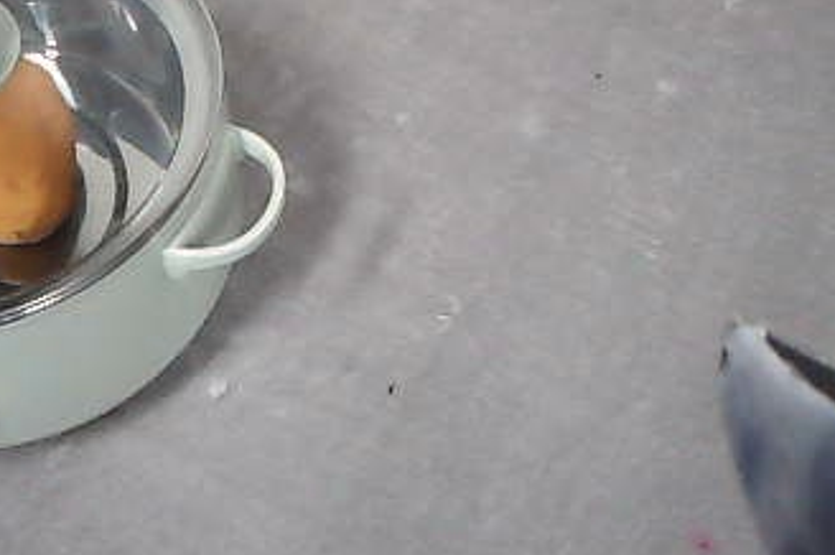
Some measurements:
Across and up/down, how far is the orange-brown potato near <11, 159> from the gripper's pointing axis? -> Go 14.2 cm left and 13.0 cm down.
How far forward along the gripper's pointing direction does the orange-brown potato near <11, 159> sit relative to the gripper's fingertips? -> Still 36.8 cm.
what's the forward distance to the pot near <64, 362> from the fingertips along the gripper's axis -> It's 29.7 cm.
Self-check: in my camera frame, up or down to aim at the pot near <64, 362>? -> I'd say down.
